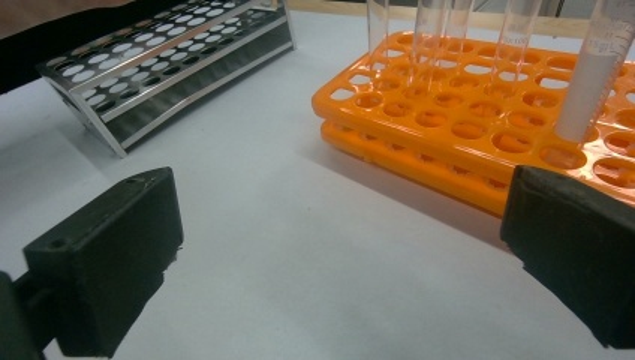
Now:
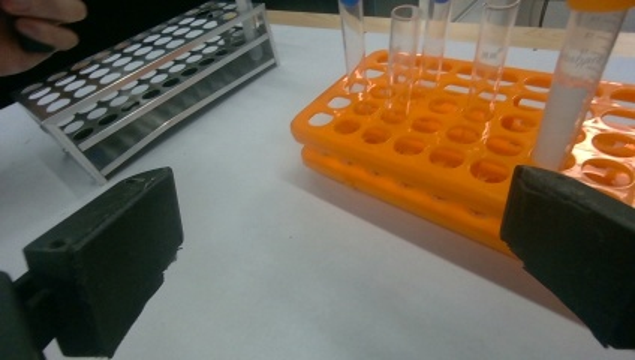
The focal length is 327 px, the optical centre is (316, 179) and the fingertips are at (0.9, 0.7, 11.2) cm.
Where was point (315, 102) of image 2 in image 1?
[336, 78]
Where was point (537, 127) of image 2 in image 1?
[560, 103]
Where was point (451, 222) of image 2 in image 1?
[470, 195]
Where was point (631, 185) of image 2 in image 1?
out of view
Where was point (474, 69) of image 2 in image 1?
[497, 50]
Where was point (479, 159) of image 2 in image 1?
[502, 131]
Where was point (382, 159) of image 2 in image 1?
[404, 132]
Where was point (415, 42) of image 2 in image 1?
[439, 25]
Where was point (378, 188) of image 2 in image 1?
[397, 162]
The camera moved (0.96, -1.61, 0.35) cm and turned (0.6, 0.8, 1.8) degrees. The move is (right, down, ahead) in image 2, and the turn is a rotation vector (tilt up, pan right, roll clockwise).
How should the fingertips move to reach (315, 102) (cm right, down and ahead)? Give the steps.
Match in image 1: (336, 78)
Lens distortion: small
Without the rotation = (336, 78) rotated by (-0.6, -0.8, -1.8) degrees = (328, 81)
Parallax in y = 81 − 102 = -21 px
Pixels from centre = 81 − 179 = -98 px
Depth = (focal length × move down − pixels from centre × move ahead) / parallax = (327 × (-1.61) − (-98) × 0.35) / (-21) = (-526.47 − (-34.3)) / (-21) = -492.17 / (-21) = 23.4 cm
Right of the camera = (x − centre x) × depth / focal length = (315 − 316) × 23.4 / 327 = -0.1 cm
Down from the camera = (y − centre y) × depth / focal length = (102 − 179) × 23.4 / 327 = -5.5 cm
From the fingertips = (right, down, depth) − fingertips = (-0.1, -5.5, 23.4) − (0.9, 0.7, 11.2) = (-1.0, -6.2, 12.2) cm
Would closing now pinch that exact spot? no
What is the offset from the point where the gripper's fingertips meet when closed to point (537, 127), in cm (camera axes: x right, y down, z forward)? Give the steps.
Match in image 1: (560, 103)
Lens distortion: small
Without the rotation = (560, 103) rotated by (-0.6, -0.8, -1.8) degrees = (550, 100)
Parallax in y = 100 − 127 = -27 px
Pixels from centre = 100 − 179 = -79 px
Depth = (focal length × move down − pixels from centre × move ahead) / parallax = (327 × (-1.61) − (-79) × 0.35) / (-27) = (-526.47 − (-27.65)) / (-27) = -498.82 / (-27) = 18.5 cm
Right of the camera ≈ 12.7 cm
Down from the camera ≈ -2.9 cm
From the fingertips = (right, down, depth) − fingertips = (12.7, -2.9, 18.5) − (0.9, 0.7, 11.2) = (11.8, -3.6, 7.3) cm
Would closing now pinch that exact spot? no
